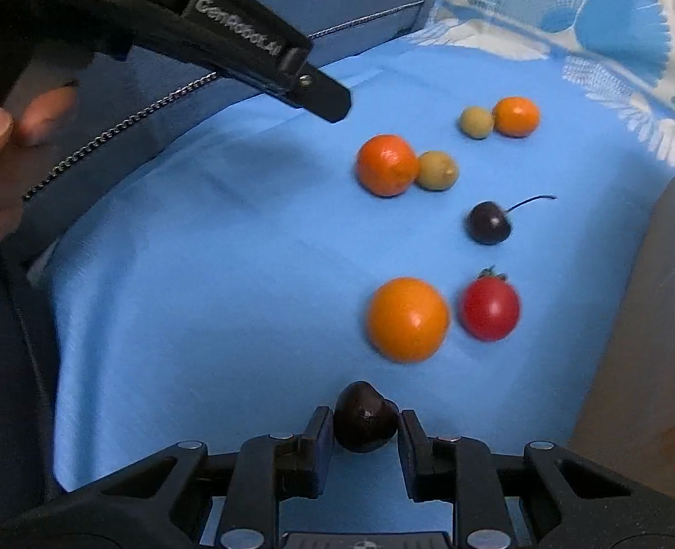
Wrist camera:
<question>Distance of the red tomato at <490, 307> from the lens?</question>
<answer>19.3 centimetres</answer>
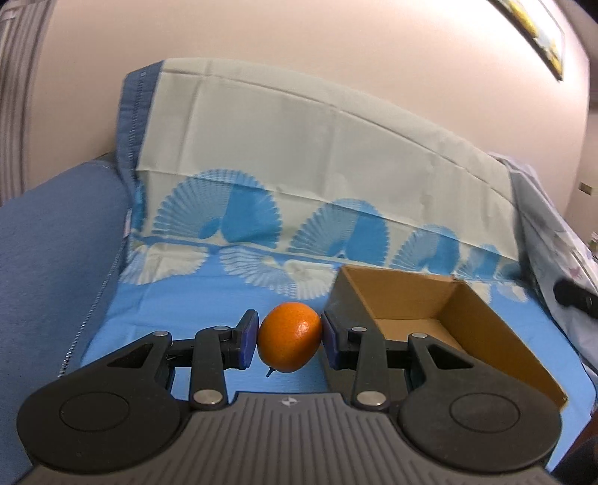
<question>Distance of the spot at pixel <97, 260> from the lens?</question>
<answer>33.5 centimetres</answer>
